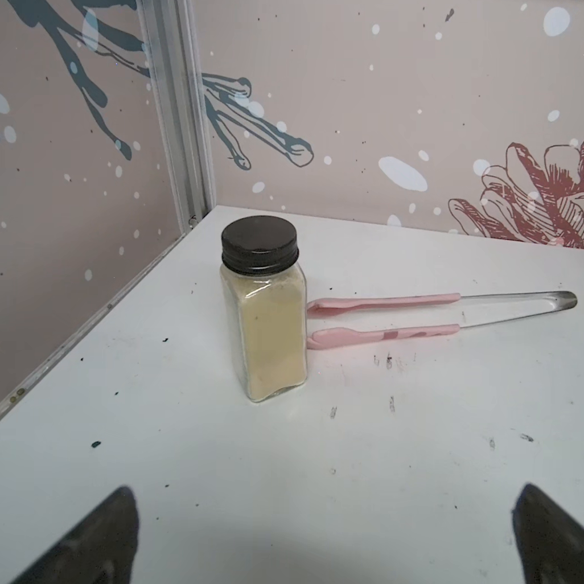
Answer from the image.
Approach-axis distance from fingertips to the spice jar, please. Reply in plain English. Looking down the gripper's axis, the fingertips are behind the spice jar by 12.2 cm.
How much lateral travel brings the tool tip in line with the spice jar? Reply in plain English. The arm's lateral step to align the jaws with the spice jar is 3.3 cm left.
